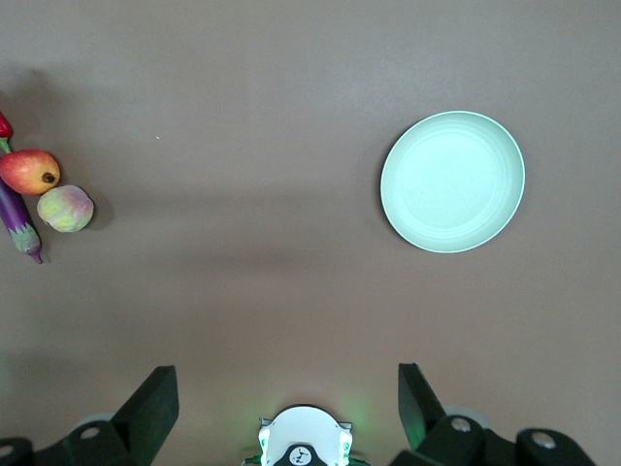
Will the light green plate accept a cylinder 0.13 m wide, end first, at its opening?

yes

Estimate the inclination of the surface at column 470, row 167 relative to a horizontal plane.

1°

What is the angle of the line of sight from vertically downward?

16°

